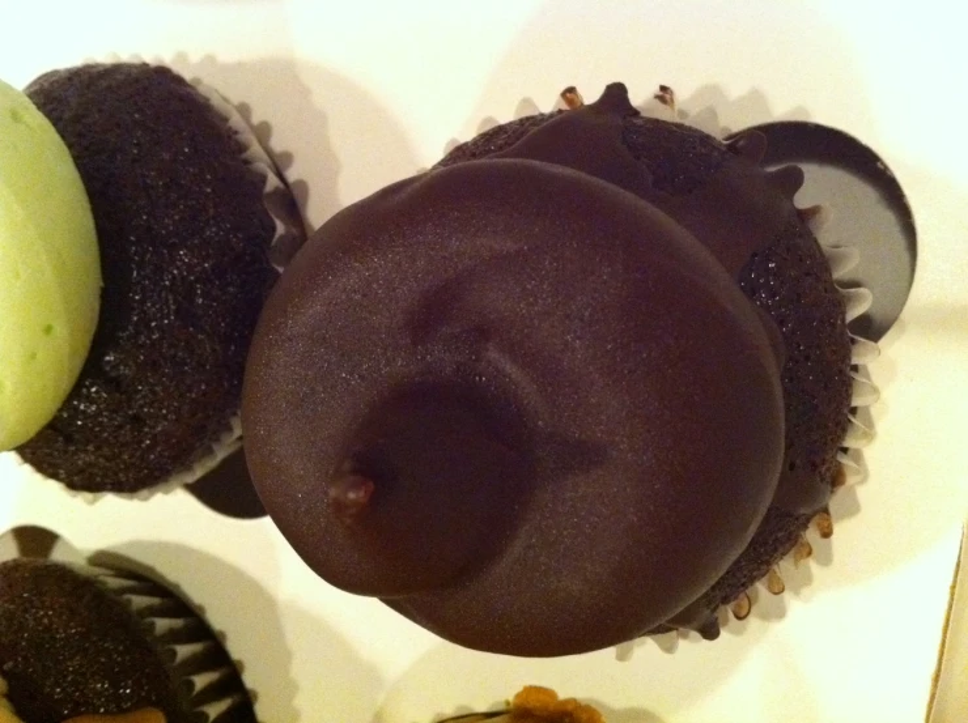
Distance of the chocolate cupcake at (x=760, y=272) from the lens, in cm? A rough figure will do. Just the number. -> 18
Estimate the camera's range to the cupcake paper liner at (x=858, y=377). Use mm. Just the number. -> 211
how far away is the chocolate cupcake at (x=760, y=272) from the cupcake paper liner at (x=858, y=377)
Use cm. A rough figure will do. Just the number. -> 4
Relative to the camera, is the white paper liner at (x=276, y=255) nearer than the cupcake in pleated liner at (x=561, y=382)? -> No
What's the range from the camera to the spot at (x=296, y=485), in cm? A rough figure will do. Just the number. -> 17
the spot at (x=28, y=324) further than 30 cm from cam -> No
